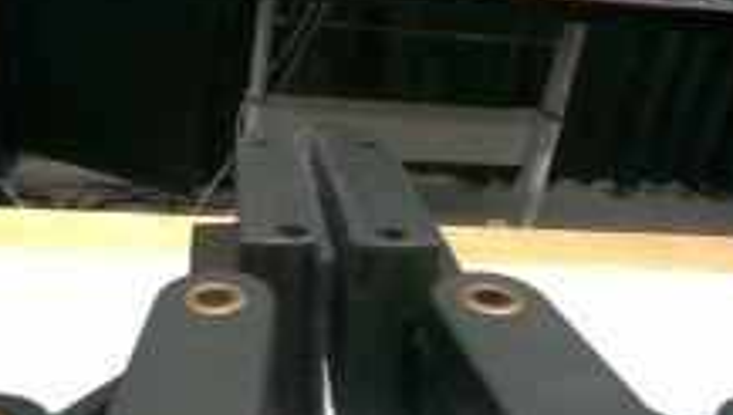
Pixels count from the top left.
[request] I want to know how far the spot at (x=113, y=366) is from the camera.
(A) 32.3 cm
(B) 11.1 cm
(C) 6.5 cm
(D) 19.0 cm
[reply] A
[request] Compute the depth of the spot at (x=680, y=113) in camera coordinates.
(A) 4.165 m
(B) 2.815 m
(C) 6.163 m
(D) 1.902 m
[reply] B
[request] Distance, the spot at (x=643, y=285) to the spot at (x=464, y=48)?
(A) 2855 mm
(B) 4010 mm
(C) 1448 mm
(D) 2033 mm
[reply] D
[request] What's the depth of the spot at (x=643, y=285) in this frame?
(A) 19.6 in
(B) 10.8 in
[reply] A
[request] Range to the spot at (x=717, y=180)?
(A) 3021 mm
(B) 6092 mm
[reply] A
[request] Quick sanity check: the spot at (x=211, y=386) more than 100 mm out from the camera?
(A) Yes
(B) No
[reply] B
